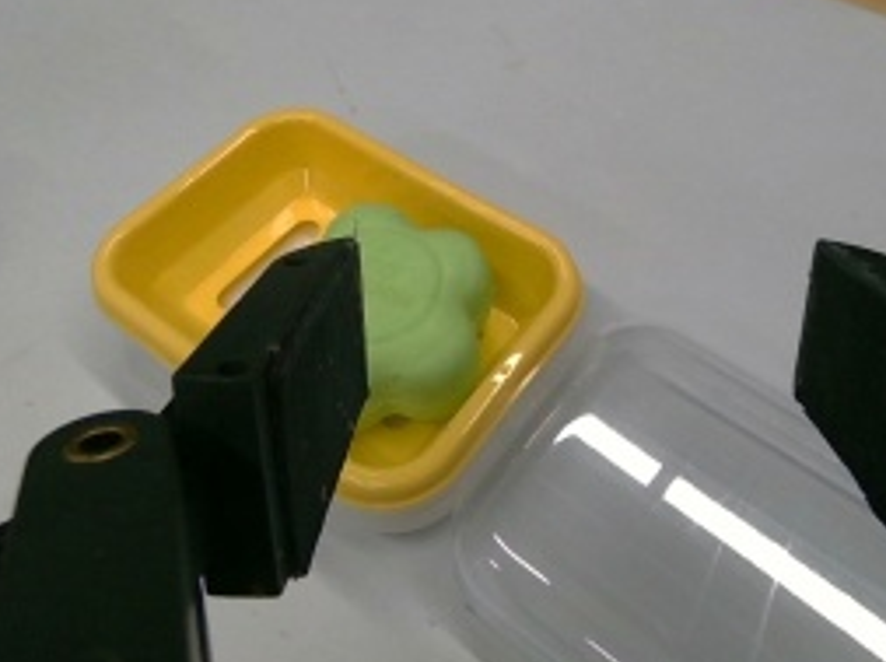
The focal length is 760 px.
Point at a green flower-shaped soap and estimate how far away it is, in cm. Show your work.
Position in the image: (428, 274)
Edge pixels: (401, 216), (439, 419)
Apparent size = √((439 − 401)² + (419 − 216)²) = 207 px
Actual size ≈ 5.8 cm
Distance from the camera = focal length × actual size / apparent size = 760 × 5.8 / 207 = 21.3 cm
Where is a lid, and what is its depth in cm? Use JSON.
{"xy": [681, 555], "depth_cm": 20.3}
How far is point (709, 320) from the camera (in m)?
0.247
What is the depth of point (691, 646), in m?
0.190
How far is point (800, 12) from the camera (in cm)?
34.2
